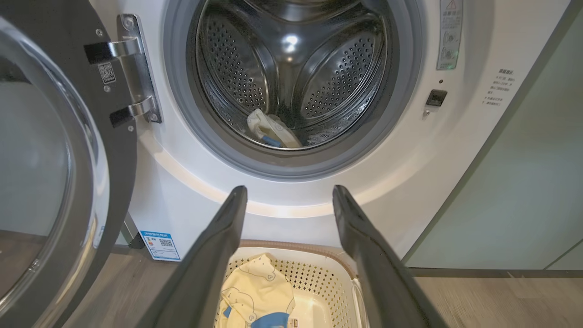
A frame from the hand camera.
Work out how far the point at (184,117) is from the camera's viewpoint.
=> 34cm
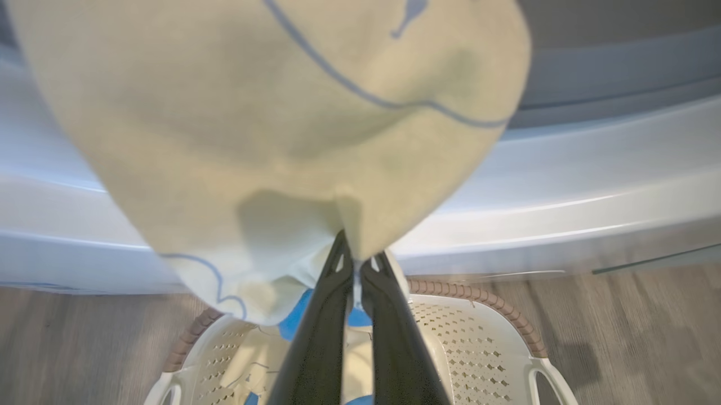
Work out how far the point at (468,374) is from the camera's viewpoint.
=> 25cm
